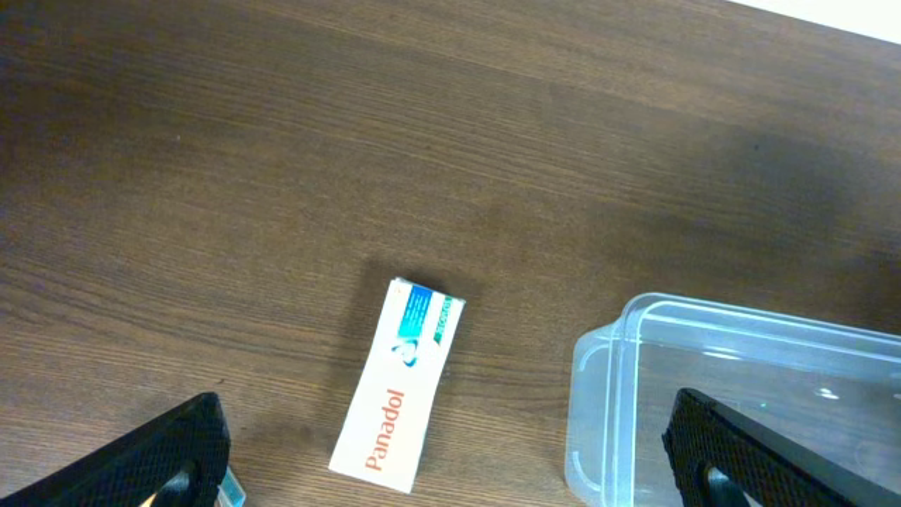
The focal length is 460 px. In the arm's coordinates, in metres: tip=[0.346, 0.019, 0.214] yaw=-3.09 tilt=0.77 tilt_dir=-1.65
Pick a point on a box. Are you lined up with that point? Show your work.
Box: at (399, 386)
Spot straight below the gripper: (408, 404)
Offset right in the image ≈ -0.006 m
Offset up in the image ≈ 0.010 m
Image right, in the arm's axes = (cos(yaw), sin(yaw)) = (cos(-3.09), sin(-3.09)) = (-0.999, -0.052)
Image up, in the arm's axes = (-sin(yaw), cos(yaw)) = (0.052, -0.999)
Move = offset right · image right + offset up · image up = -0.006 · (-0.999, -0.052) + 0.010 · (0.052, -0.999) = (0.007, -0.010) m
Goal = tip + move = (0.346, 0.019) + (0.007, -0.010) = (0.353, 0.009) m
Distance to move = √(0.007² + (-0.010)²) = 0.012 m
Lined up (within 0.02 m)? 0.012 < 0.02, so yes
